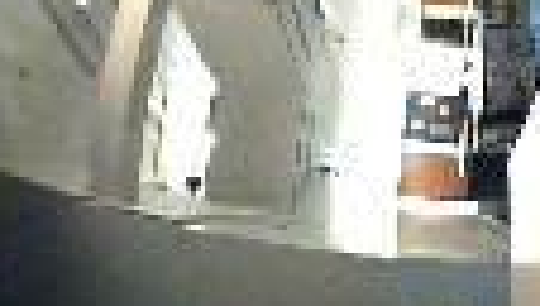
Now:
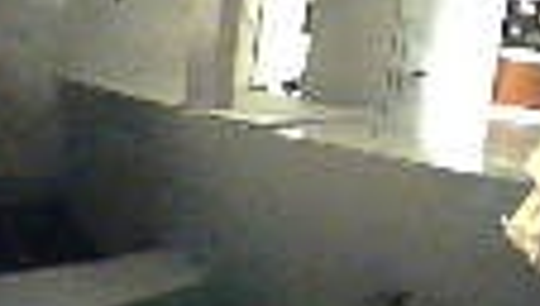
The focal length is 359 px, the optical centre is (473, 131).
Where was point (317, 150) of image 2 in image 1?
[230, 242]
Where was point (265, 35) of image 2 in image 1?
[169, 128]
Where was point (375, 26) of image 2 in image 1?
[280, 120]
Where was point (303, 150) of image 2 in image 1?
[215, 243]
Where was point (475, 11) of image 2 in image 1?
[379, 105]
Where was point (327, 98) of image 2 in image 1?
[232, 196]
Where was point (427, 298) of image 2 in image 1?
out of view
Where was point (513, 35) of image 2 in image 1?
[416, 128]
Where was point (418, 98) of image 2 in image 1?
[325, 194]
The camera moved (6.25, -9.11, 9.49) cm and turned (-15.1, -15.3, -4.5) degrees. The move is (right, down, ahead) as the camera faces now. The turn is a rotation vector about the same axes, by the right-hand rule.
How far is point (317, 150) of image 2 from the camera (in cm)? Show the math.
In image 1: (230, 242)
Lens distortion: too large to triangulate
Estimated depth: about 241.9 cm
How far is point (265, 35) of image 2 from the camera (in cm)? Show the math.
In image 1: (169, 128)
Lens distortion: too large to triangulate
Estimated depth: about 452.3 cm
